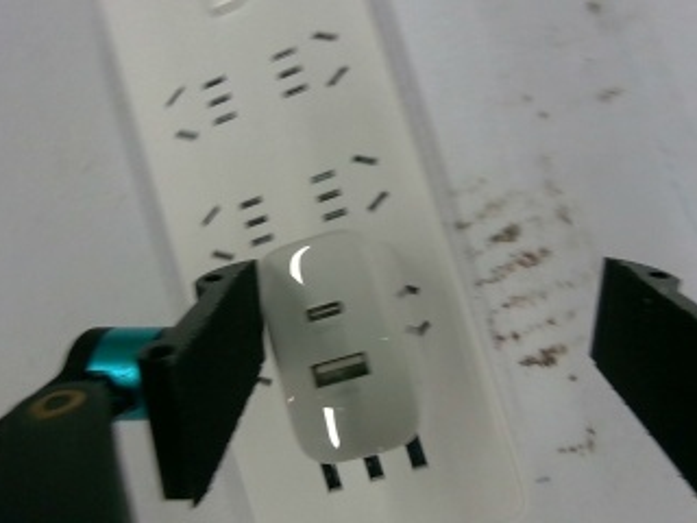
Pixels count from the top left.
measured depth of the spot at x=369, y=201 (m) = 0.147
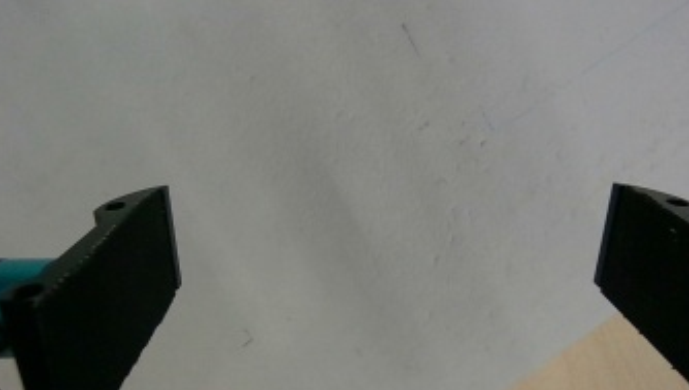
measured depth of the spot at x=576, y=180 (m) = 0.218
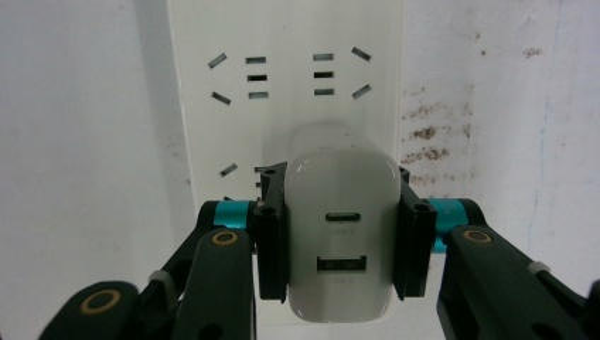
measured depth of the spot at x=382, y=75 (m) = 0.116
